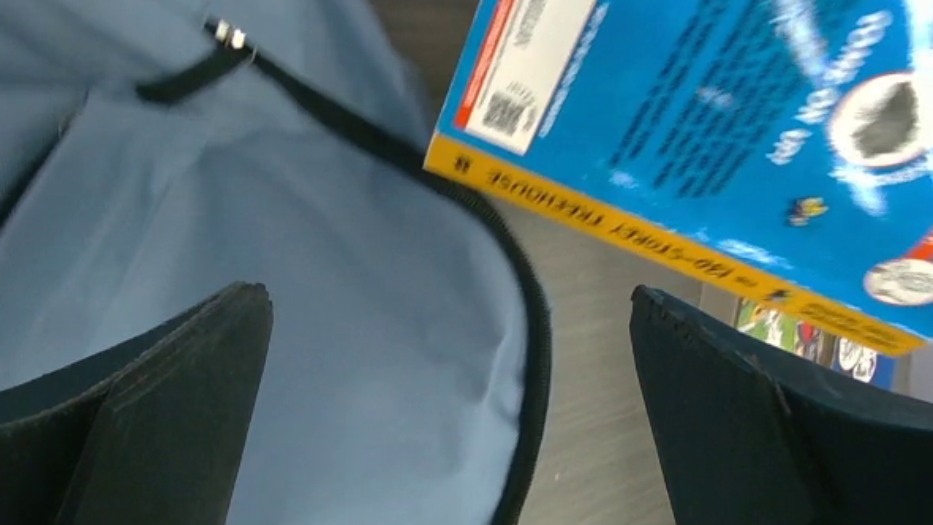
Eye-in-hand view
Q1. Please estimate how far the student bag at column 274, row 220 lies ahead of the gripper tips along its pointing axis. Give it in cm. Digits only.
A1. 7.4

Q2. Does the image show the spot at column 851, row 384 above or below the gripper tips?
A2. below

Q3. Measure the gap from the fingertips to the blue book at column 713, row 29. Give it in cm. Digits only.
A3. 11.4

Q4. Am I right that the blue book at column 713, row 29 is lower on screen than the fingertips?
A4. no

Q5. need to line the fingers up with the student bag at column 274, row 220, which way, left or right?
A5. left

